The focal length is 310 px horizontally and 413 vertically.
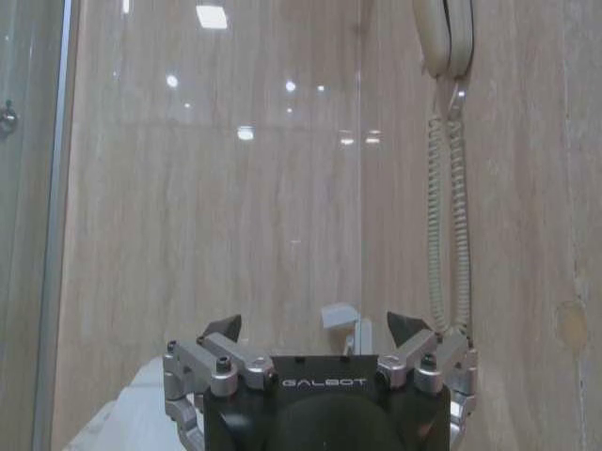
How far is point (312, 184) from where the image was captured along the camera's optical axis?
3.606ft

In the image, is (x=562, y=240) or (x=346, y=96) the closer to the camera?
(x=562, y=240)

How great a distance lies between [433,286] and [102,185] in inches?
43.27

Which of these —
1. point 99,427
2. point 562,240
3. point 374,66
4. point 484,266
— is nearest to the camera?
point 562,240

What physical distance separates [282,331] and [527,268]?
0.83m

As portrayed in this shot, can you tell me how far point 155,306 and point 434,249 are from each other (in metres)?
0.94

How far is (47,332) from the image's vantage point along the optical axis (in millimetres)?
1002

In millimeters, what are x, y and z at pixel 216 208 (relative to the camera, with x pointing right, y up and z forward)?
(-306, 59, 1078)

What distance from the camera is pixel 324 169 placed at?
1104mm

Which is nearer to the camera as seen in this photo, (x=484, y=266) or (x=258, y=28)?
(x=484, y=266)

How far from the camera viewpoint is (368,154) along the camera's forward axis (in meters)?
1.01

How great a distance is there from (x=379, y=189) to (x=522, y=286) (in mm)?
564

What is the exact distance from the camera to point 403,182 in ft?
2.27

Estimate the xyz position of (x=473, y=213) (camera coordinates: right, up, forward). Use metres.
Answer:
(0.239, 0.018, 0.428)

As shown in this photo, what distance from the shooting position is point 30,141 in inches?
39.17

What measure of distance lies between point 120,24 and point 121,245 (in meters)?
0.61

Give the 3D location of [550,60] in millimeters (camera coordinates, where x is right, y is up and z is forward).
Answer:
(248, 128, 305)

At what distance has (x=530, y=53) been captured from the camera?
1.089ft

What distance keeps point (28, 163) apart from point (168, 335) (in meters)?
0.62

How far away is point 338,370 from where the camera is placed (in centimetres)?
15.2

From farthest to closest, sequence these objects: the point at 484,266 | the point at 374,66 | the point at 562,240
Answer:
1. the point at 374,66
2. the point at 484,266
3. the point at 562,240

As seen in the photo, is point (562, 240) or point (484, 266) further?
point (484, 266)

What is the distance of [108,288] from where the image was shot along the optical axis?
104.4 centimetres
